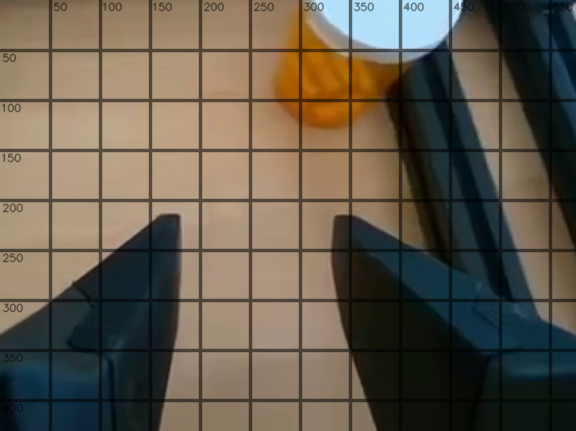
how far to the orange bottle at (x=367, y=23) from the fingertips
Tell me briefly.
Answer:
72 mm.
